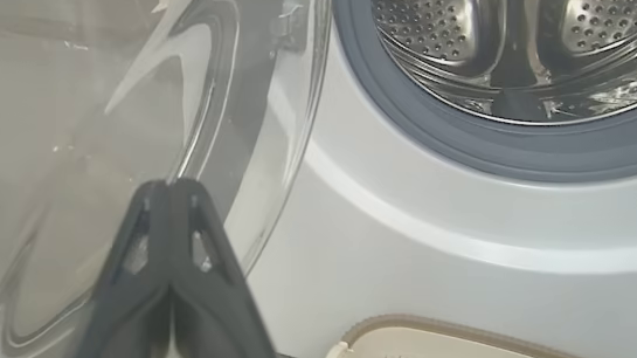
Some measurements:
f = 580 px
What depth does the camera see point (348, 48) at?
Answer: 0.457m
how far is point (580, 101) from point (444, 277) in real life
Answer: 0.184m
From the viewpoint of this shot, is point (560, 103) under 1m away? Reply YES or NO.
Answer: YES
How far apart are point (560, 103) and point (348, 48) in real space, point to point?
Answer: 0.177m
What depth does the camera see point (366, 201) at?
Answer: 0.534m
